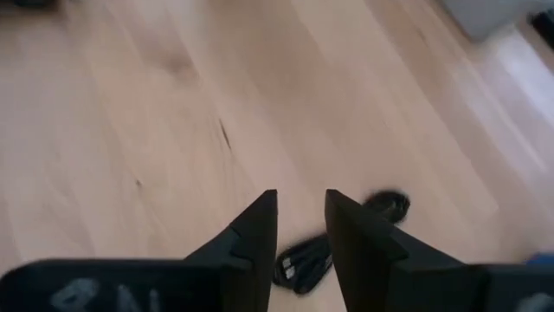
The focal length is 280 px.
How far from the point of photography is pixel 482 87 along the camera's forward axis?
35.7 cm

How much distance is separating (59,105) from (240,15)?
20.6 cm

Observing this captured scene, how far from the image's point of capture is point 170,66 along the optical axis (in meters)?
0.287

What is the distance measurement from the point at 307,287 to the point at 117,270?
0.237 metres

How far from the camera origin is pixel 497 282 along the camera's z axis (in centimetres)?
3.5

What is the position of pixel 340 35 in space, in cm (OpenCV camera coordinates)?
(8.0, -14.6, 33.9)

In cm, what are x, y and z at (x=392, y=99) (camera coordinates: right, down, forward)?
(13.7, -6.6, 32.5)

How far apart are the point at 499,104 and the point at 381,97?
0.542 ft

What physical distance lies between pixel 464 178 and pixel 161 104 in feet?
1.094

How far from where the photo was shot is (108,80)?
0.272m

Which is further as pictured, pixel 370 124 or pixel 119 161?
pixel 370 124

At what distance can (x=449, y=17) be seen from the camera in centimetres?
38.3

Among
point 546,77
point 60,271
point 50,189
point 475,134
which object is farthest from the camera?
point 546,77

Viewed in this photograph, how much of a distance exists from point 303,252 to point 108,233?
0.166 m

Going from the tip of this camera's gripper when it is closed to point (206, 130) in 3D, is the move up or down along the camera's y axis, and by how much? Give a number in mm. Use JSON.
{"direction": "up", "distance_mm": 44}

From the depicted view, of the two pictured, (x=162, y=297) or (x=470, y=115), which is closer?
(x=162, y=297)

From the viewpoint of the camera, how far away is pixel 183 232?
243 millimetres

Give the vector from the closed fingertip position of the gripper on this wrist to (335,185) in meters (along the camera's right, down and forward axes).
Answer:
(0.050, 0.010, 0.172)

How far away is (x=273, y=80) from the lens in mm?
303

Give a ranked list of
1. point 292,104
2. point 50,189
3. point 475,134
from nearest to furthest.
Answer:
point 50,189 < point 292,104 < point 475,134

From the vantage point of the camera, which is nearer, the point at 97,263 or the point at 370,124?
the point at 97,263

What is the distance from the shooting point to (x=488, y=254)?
29.0 centimetres

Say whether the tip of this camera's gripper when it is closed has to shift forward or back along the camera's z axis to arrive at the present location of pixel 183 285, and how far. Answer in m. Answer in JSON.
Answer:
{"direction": "back", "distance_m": 0.075}

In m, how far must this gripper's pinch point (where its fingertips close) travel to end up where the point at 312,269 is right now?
0.161

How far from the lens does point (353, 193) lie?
0.924 feet

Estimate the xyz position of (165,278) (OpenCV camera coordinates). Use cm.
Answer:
(-1.3, 1.5, 3.4)

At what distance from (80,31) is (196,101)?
13.8 cm
